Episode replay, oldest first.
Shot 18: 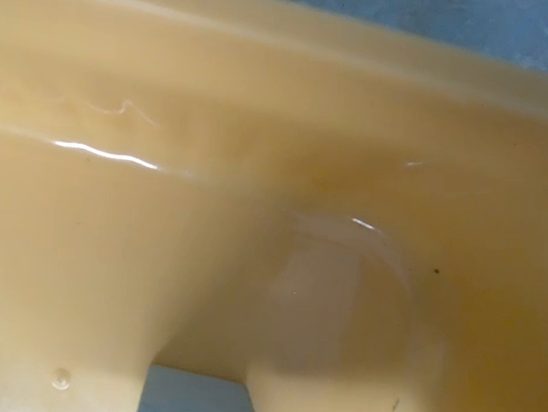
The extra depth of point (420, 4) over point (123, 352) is 2.9 cm.
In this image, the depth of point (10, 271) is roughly 10.3 cm.
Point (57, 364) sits 10.6 cm from the camera.
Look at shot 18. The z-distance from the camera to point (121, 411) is 11.0 cm.
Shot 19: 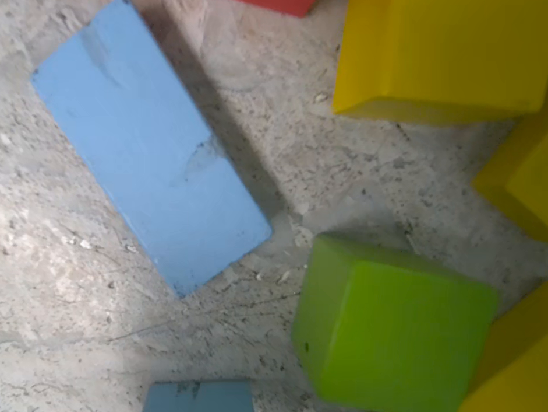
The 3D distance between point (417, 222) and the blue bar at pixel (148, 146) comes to 7.5 cm.
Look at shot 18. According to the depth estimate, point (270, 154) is 11.1 cm from the camera.
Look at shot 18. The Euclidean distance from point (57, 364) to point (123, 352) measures 2.1 cm.
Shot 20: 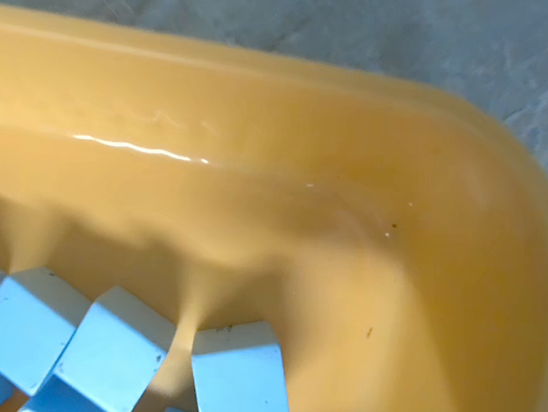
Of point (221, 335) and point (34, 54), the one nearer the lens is point (34, 54).
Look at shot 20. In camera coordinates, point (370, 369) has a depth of 16.4 cm.
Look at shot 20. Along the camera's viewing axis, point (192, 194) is 15.7 cm out.
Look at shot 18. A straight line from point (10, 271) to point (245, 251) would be 7.2 cm long.
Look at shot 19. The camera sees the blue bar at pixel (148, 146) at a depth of 8.9 cm.
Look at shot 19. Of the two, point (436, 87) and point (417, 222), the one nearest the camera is point (436, 87).
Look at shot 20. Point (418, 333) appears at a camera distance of 15.3 cm.
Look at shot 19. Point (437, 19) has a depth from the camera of 8.6 cm.
